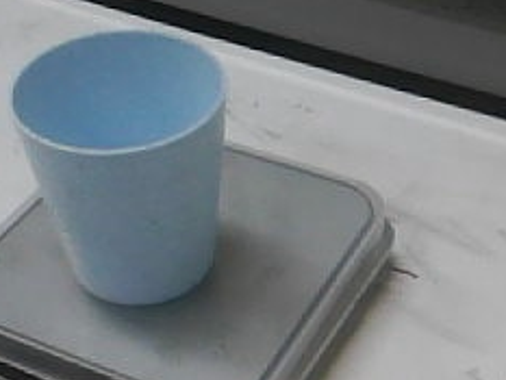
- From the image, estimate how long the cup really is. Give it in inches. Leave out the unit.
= 3.9
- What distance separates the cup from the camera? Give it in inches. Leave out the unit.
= 15.6
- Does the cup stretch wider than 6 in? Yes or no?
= no
